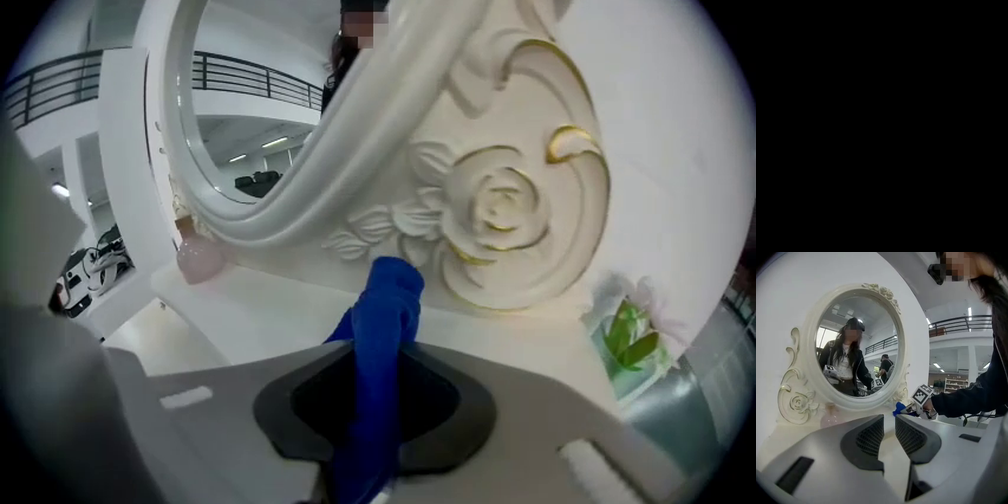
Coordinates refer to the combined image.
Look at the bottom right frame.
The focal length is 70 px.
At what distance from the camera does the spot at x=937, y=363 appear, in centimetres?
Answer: 378.1 centimetres.
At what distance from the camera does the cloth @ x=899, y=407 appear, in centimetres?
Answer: 38.1 centimetres.
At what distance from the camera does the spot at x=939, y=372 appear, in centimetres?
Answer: 476.9 centimetres.
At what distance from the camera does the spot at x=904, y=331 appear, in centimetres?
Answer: 44.6 centimetres.
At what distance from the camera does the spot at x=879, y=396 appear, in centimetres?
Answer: 37.4 centimetres.
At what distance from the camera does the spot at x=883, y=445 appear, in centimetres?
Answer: 26.0 centimetres.
